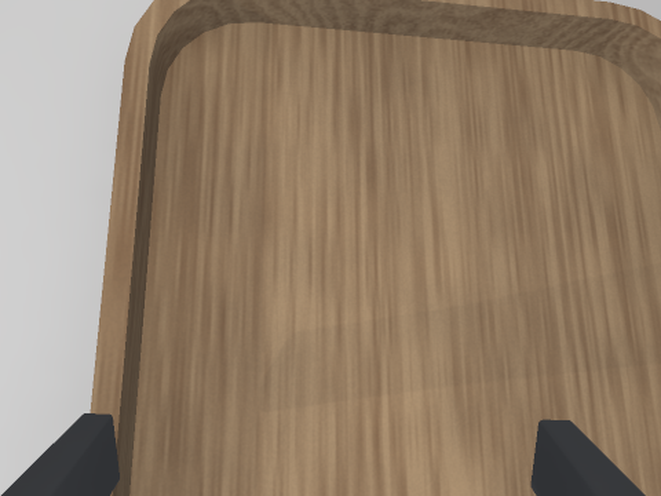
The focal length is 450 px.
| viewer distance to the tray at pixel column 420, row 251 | 0.136 m |
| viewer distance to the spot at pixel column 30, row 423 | 0.112 m |
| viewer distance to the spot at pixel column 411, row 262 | 0.134 m |
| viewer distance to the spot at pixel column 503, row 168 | 0.146 m |
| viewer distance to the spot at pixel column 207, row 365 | 0.119 m |
